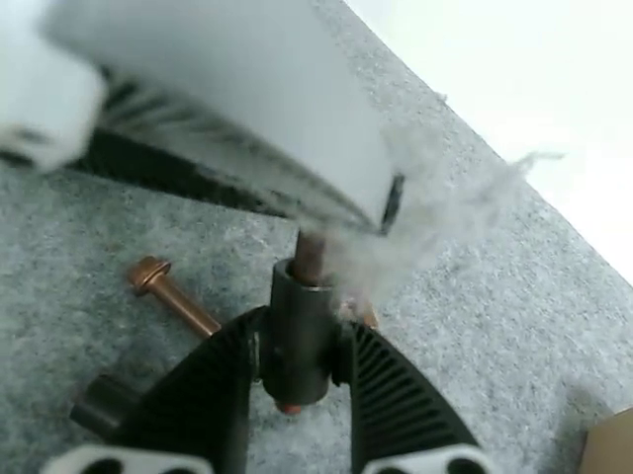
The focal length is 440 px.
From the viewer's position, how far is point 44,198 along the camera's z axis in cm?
19.9

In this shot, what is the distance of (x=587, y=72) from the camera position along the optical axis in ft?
1.255

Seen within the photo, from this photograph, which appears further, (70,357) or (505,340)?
(505,340)

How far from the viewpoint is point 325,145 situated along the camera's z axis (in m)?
0.061

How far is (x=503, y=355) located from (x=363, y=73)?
0.287 metres

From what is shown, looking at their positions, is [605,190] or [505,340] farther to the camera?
[605,190]

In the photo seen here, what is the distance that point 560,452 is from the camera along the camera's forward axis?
0.249 metres

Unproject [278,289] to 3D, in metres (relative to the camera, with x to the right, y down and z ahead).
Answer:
(-0.013, 0.014, 0.118)

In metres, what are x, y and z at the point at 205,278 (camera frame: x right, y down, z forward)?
(-0.059, 0.020, 0.212)

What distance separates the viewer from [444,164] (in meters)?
0.392

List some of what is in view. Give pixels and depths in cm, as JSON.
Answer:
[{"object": "dark sleeve", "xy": [297, 340], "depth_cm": 11.7}]

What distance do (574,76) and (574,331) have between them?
221 millimetres

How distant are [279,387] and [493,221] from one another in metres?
0.295

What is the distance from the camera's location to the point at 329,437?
0.633 feet

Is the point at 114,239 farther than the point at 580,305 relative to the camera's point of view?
No

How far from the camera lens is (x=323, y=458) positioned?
18.6 centimetres

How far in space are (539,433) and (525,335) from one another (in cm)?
6.7

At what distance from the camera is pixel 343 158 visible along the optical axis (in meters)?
0.066
